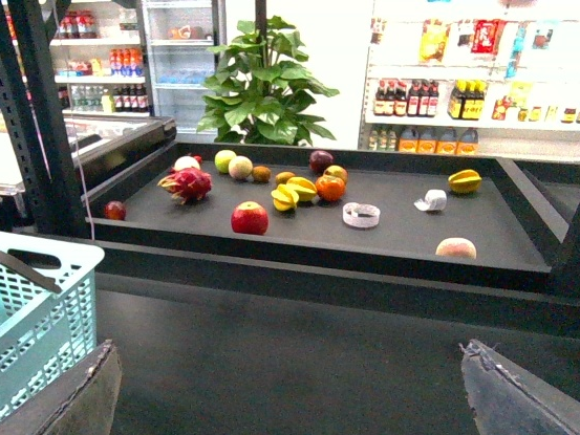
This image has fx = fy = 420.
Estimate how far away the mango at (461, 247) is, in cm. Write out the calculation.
Physical size ≈ 7.8 cm
Opposite edges: (438, 246), (475, 248)
Size in the image = √((475 - 438)² + (248 - 246)²) = 37 px
Depth = focal length × physical size / size in the image = 420 × 7.8 / 37 = 88.5 cm
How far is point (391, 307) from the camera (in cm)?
78.3
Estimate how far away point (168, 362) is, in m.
0.682
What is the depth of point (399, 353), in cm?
69.0
